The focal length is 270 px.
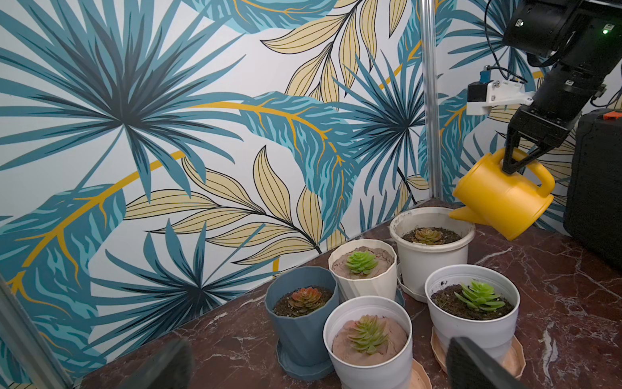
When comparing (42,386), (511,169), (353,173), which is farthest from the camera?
(353,173)

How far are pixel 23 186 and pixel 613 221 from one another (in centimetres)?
115.0

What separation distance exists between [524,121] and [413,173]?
25.33 inches

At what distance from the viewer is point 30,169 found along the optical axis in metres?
0.521

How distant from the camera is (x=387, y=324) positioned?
419 millimetres

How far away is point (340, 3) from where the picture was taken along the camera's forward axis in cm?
75.3

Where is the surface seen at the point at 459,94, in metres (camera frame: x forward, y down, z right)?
(0.869, -0.307, 0.488)

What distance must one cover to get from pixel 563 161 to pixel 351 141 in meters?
0.559

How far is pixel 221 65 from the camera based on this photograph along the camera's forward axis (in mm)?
642

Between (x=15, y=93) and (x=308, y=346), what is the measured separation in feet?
2.179

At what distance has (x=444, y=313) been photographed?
388 mm

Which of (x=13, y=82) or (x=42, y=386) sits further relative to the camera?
(x=42, y=386)

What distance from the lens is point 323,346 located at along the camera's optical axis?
45.9 centimetres

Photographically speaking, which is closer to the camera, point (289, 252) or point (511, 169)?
point (511, 169)

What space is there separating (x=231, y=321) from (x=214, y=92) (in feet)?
1.677

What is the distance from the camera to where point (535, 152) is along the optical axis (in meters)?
0.390

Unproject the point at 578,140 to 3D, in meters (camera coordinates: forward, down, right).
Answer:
(0.580, -0.112, 0.595)

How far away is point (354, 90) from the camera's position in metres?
0.823

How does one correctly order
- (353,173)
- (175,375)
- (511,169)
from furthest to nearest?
(353,173) → (511,169) → (175,375)

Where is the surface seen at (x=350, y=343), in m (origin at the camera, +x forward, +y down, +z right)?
(0.403, 0.211, 0.060)

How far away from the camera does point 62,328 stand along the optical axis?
0.585 metres

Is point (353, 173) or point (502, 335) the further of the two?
point (353, 173)

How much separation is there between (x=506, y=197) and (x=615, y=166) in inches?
11.22
